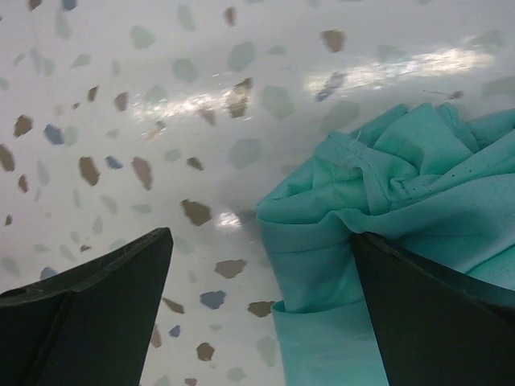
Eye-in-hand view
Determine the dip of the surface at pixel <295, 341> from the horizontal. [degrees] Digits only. 5
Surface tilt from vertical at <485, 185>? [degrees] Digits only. 72
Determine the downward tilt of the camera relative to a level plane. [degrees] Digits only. 68
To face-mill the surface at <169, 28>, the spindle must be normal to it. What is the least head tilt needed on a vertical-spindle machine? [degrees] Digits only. 0
